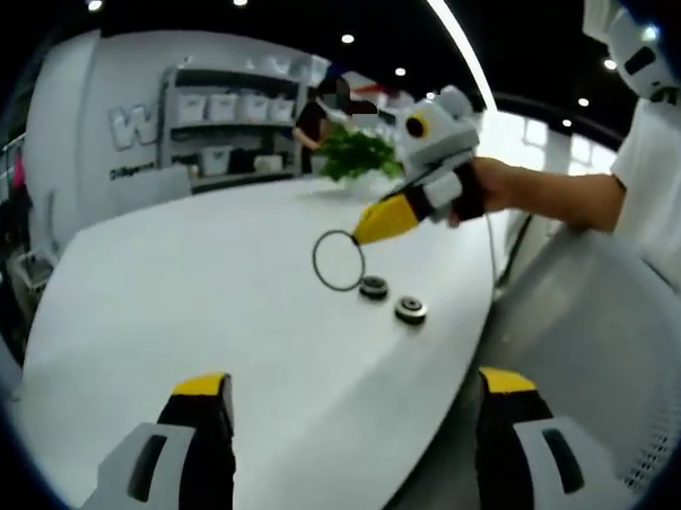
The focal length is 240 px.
What's the depth of point <488, 277> in this frame, in centimeters? Return JSON. -> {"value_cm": 41.3}
please estimate depth for point <285, 166>
Measure in centimeters. Return JSON. -> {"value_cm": 285.6}
Find the depth of point <224, 178>. Measure in centimeters. Return JSON. -> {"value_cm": 205.8}
Figure out whether point <480, 108> or point <420, 291> is nearer the camera. Return JSON. -> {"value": "point <420, 291>"}
Estimate, in the real 3D scene, the distance from point <285, 166> to point <326, 345>. Measure in centimeters. Return JSON. -> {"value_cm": 296.6}
What's the range from the camera to point <326, 345>, in centimeters? Return JSON. -> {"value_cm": 24.6}
Tell me how far it is between point <488, 277> and point <224, 178>. Measure in centimeters. Return JSON. -> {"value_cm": 231.6}
